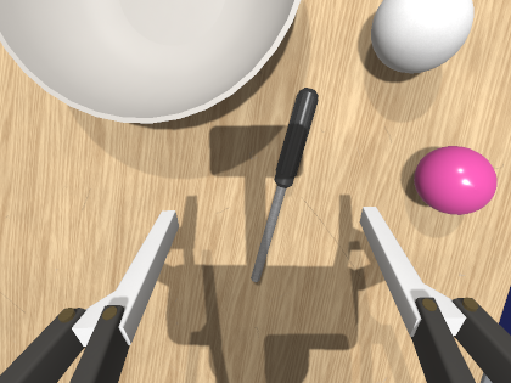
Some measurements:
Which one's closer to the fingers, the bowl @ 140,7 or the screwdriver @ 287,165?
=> the screwdriver
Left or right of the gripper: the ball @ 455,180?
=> right
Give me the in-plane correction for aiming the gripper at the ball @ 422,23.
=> right by 3.0 in, up by 3.8 in
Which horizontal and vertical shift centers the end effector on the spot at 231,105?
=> left by 1.1 in, up by 1.6 in
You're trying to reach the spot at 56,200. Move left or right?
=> left
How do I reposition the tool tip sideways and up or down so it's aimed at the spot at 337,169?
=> right by 2.0 in, up by 0.0 in
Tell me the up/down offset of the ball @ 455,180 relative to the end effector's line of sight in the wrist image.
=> up by 0.7 in
